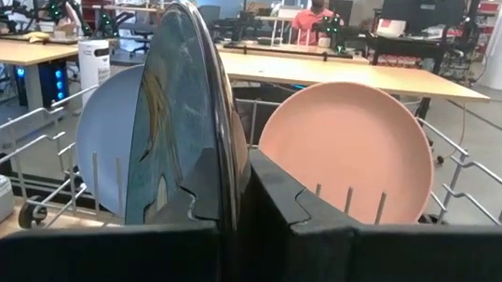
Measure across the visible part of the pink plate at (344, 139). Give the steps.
Physical size: about 19.0 cm
Edge pixels: (286, 100), (428, 194)
Apparent size = sqrt((428 - 286)^2 + (194 - 100)^2) = 170 px
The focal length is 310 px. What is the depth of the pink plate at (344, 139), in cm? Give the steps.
Distance = focal length * physical size / apparent size = 310 * 19.0 / 170 = 34.6 cm
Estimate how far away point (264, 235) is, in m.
0.07
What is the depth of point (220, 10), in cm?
440.1
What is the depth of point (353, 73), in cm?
191.1
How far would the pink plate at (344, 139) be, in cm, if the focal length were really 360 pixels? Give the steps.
Distance = focal length * physical size / apparent size = 360 * 19.0 / 170 = 40.2 cm
